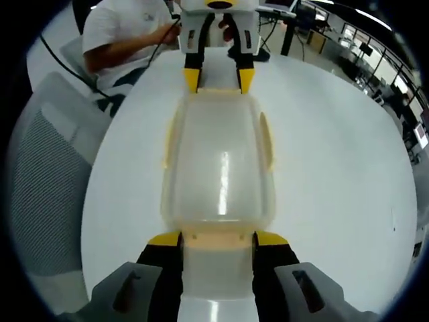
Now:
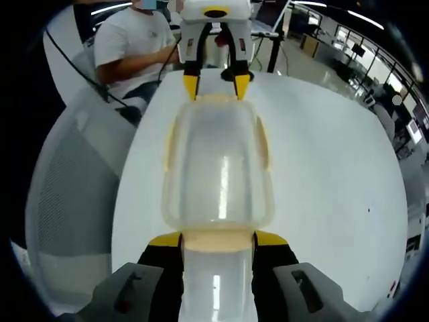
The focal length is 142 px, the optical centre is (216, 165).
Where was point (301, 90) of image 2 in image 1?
[324, 79]
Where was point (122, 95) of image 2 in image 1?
[111, 84]
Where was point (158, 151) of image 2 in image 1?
[130, 154]
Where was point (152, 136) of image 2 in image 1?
[126, 130]
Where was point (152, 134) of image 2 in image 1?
[126, 127]
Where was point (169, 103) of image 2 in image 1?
[155, 85]
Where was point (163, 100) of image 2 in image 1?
[149, 81]
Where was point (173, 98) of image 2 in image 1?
[162, 79]
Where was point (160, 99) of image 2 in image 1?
[145, 81]
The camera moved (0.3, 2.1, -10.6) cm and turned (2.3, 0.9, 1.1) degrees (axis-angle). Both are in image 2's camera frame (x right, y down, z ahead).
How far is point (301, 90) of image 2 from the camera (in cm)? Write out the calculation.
Same point in image 1: (324, 79)
Lens distortion: too large to triangulate
Depth by eye ~ 37.6 cm
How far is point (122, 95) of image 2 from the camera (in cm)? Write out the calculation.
Same point in image 1: (111, 84)
Lens distortion: too large to triangulate
Depth by eye ~ 47.6 cm
